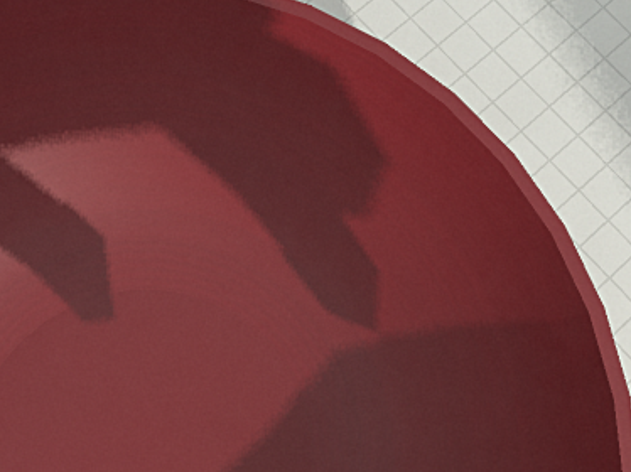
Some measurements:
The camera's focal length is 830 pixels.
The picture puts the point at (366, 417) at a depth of 18 cm.
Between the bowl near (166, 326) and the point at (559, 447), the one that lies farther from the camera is the bowl near (166, 326).
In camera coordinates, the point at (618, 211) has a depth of 21 cm.
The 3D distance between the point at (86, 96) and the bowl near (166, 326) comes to 5 cm.
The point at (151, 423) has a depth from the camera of 18 cm.
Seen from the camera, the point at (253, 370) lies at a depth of 19 cm.
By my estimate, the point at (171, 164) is 19 cm from the camera.
